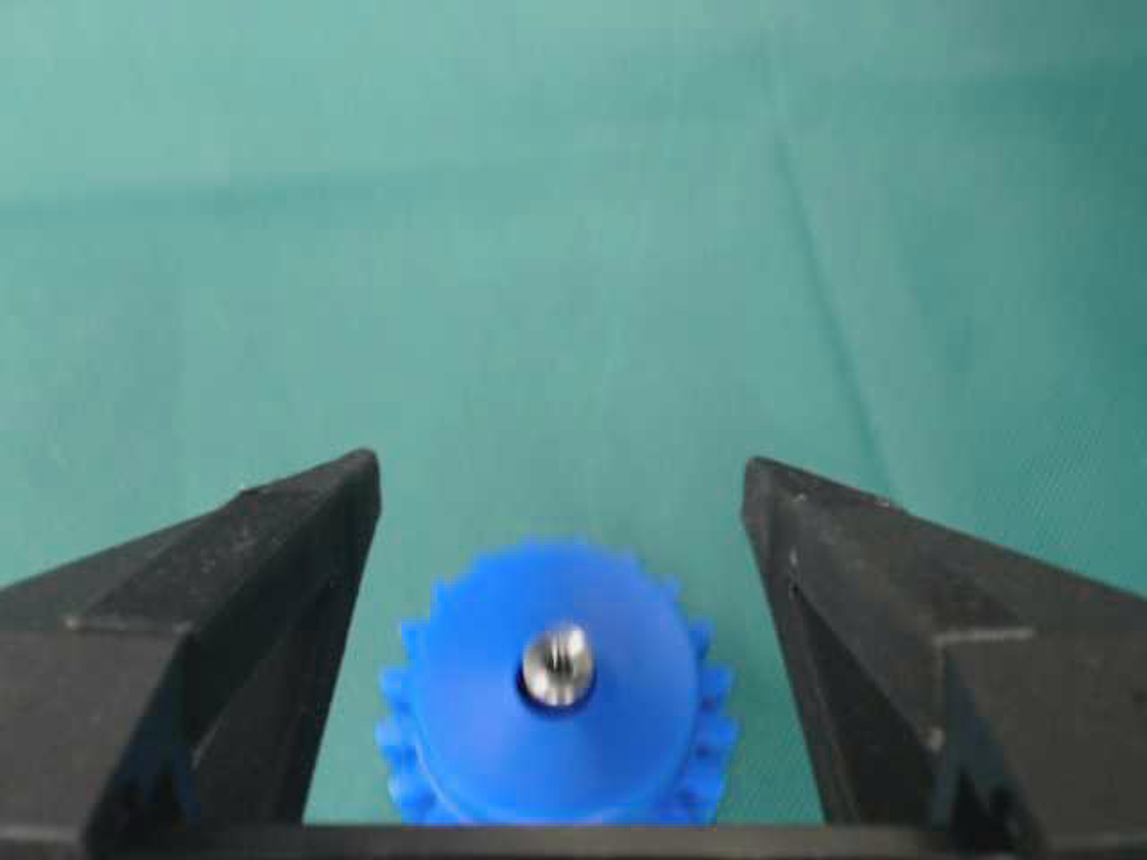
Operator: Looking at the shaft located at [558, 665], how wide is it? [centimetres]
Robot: It's about 1.2 centimeters across.
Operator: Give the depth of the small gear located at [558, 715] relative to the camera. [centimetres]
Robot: Around 19.3 centimeters.
